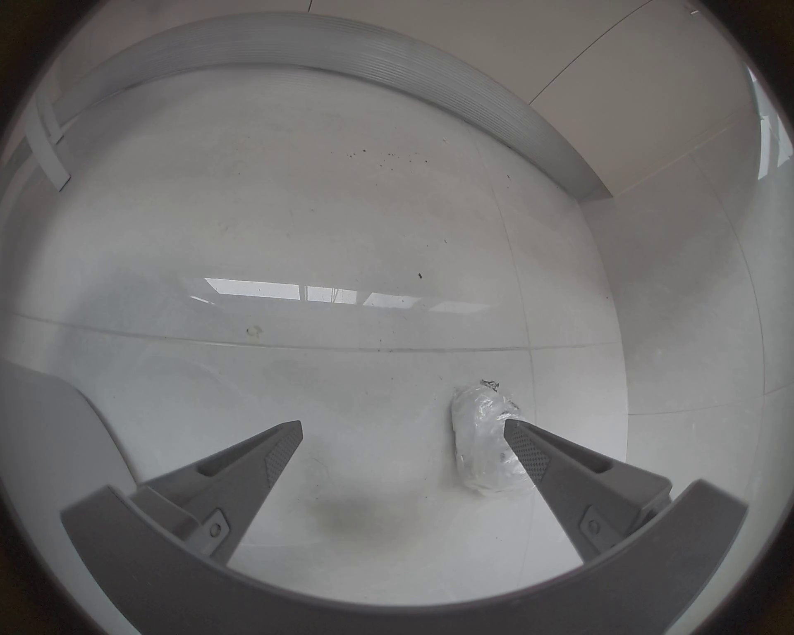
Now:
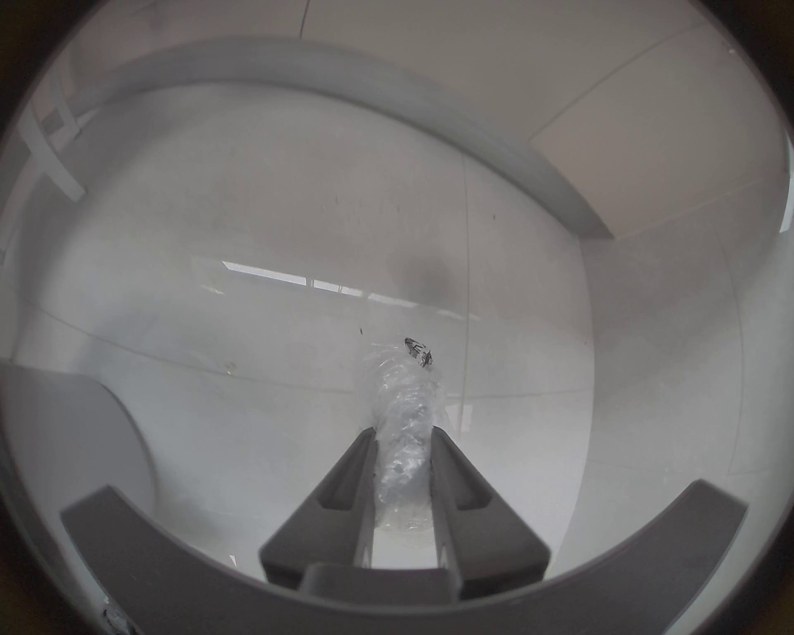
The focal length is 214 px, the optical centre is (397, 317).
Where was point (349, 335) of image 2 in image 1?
[413, 280]
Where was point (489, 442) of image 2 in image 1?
[558, 396]
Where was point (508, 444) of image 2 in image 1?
[572, 398]
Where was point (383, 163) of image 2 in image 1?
[404, 124]
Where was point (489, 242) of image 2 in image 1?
[513, 198]
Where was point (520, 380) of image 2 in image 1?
[568, 330]
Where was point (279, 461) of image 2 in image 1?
[348, 458]
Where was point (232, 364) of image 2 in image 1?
[269, 328]
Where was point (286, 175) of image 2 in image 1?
[312, 128]
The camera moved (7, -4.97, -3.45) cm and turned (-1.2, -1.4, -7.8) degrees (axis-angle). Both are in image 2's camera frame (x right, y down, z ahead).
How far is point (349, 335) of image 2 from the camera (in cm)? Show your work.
Match in image 1: (413, 280)
Lens distortion: small
Corrected for the turn = (413, 280) rotated by (1.2, 1.4, 7.8) degrees = (424, 278)
Disparity in x = 424 - 349 = 75 px
Pixels from centre = 424 - 397 = 27 px
Depth = (focal length × move right - pixels from centre × move ahead) / disparity = (214 × 7 - 27 × (-3.45)) / 75 = (1498 - (-93.15)) / 75 = 1591.15 / 75 = 21.2 cm
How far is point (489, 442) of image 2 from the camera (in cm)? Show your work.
Match in image 1: (558, 396)
Lens distortion: too large to triangulate
Depth by eye ≈ 26.3 cm
